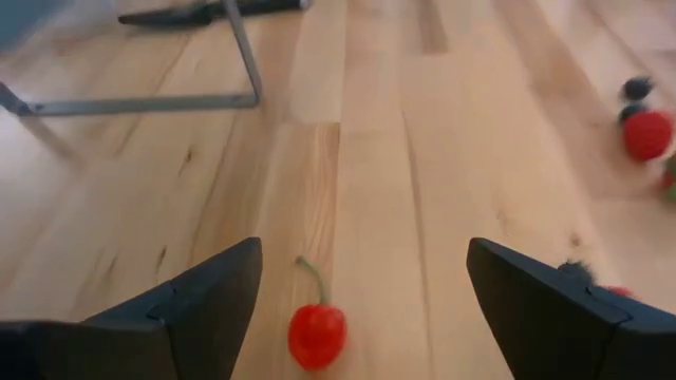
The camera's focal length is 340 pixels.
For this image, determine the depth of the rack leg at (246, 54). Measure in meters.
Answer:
About 0.262 m
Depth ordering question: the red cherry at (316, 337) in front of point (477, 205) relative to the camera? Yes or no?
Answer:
Yes
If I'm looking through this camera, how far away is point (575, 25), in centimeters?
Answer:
About 28.5 cm
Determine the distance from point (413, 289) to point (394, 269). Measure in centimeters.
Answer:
About 1.3 cm
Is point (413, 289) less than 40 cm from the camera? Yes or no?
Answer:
Yes
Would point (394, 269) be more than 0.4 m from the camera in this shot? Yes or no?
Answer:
No
